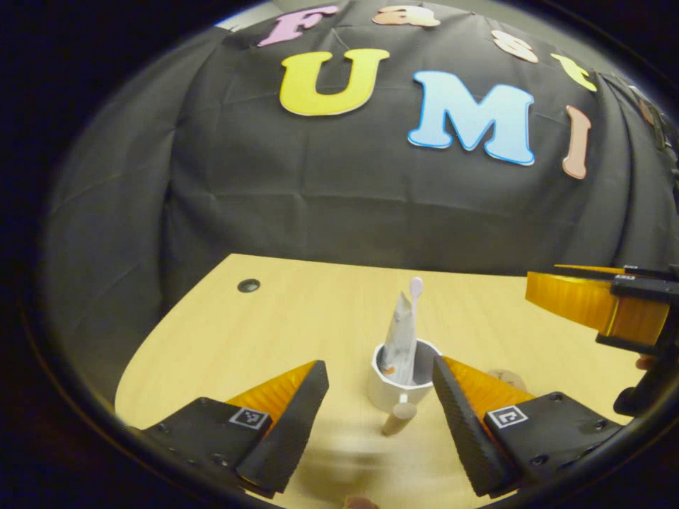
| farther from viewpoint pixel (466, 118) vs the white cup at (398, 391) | pixel (466, 118) |
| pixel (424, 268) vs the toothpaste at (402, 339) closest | toothpaste at (402, 339) |
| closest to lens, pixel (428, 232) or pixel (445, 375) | pixel (445, 375) |
